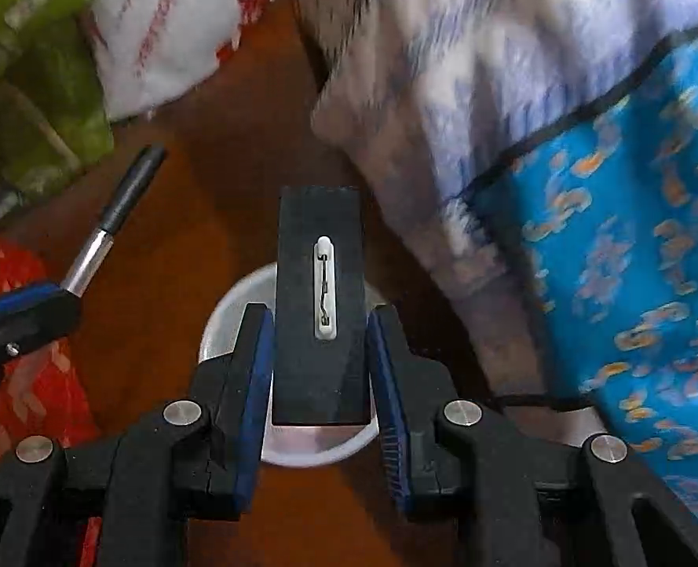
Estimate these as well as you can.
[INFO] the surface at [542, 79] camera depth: 7.2 in
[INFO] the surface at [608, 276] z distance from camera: 7.2 in
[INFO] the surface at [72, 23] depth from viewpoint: 24.7 in
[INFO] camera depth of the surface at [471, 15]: 7.3 in
